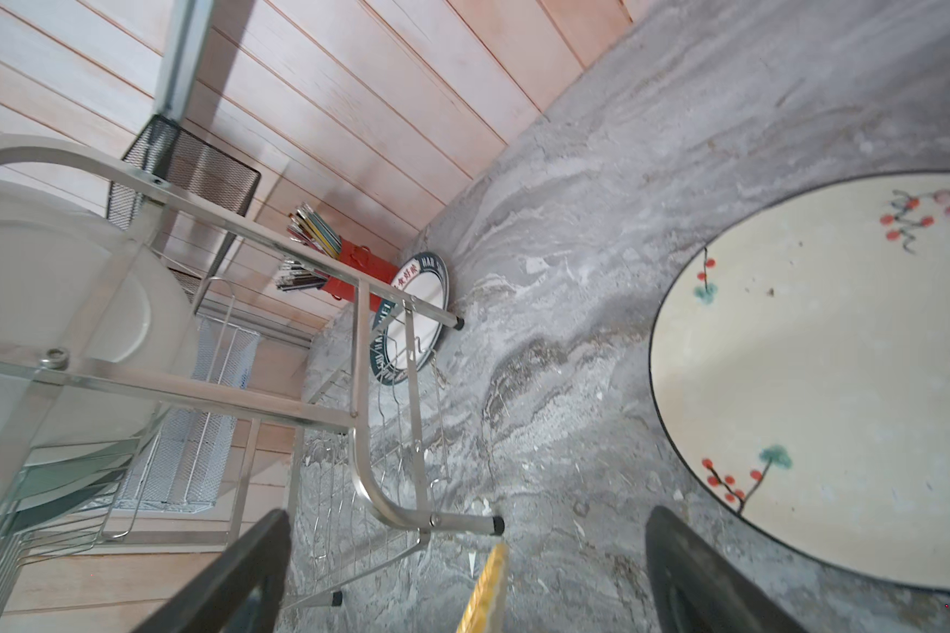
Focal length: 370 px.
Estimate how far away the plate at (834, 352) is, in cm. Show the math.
Physical size ~ 19.8 cm
Edge pixels: (832, 185), (832, 564)
Size in the image = 564 - 185 = 379 px
Depth = focal length * physical size / size in the image = 370 * 19.8 / 379 = 19.3 cm
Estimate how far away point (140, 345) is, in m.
0.255
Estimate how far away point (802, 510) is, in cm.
19.5
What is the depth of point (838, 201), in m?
0.221
